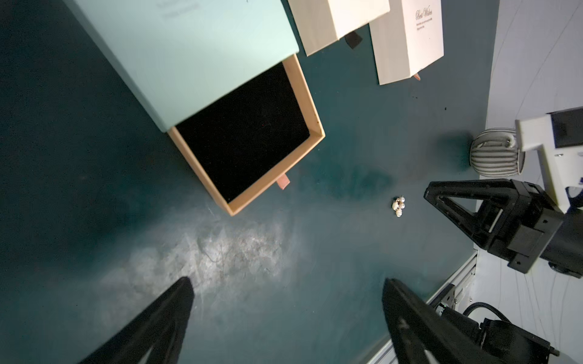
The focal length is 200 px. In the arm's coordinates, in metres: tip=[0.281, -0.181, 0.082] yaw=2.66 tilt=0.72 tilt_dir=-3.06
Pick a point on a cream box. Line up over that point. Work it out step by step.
Cream box: pixel (410, 41)
Where the gripper would land: (232, 240)
Offset right in the image ≈ 0.169 m
Offset up in the image ≈ 0.162 m
Image right, in the arm's axes = (cos(yaw), sin(yaw)) = (cos(2.66), sin(2.66)) = (-0.886, 0.463)
Image up, in the arm's axes = (-sin(yaw), cos(yaw)) = (-0.463, -0.886)
Move = offset right × image right + offset up × image up = 0.169 × (-0.886, 0.463) + 0.162 × (-0.463, -0.886) = (-0.225, -0.065) m
Goal = tip + move = (0.281, -0.181) + (-0.225, -0.065) = (0.056, -0.246) m
Distance to move = √((-0.225)² + (-0.065)²) = 0.234 m
Lined up before the move (within 0.02 m)? 0.234 ≥ 0.02, so no
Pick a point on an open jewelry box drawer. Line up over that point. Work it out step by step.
Open jewelry box drawer: pixel (249, 138)
Where the gripper would land: (232, 240)
Offset right in the image ≈ 0.011 m
Offset up in the image ≈ 0.070 m
Image right, in the arm's axes = (cos(yaw), sin(yaw)) = (cos(2.66), sin(2.66)) = (-0.886, 0.463)
Image up, in the arm's axes = (-sin(yaw), cos(yaw)) = (-0.463, -0.886)
Move = offset right × image right + offset up × image up = 0.011 × (-0.886, 0.463) + 0.070 × (-0.463, -0.886) = (-0.042, -0.057) m
Goal = tip + move = (0.281, -0.181) + (-0.042, -0.057) = (0.239, -0.238) m
Distance to move = √((-0.042)² + (-0.057)²) = 0.071 m
Lined up before the move (within 0.02 m)? 0.071 ≥ 0.02, so no
